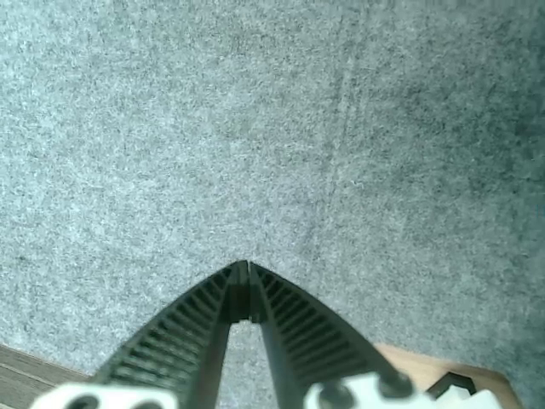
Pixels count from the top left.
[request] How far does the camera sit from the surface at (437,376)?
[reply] 197 millimetres.
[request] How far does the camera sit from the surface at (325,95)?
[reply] 191 millimetres.
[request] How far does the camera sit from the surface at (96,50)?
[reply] 202 millimetres.
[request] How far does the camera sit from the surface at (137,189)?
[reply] 208 millimetres.
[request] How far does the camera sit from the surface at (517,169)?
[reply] 183 millimetres.
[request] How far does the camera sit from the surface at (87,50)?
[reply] 203 millimetres.
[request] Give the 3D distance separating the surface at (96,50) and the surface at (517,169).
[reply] 216 millimetres.
